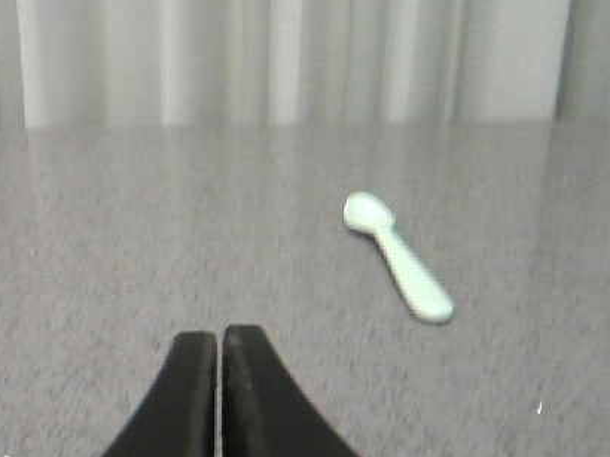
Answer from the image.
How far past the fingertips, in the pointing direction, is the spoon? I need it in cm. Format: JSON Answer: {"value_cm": 36.8}
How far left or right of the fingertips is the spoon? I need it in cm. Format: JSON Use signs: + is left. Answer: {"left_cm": -11.4}
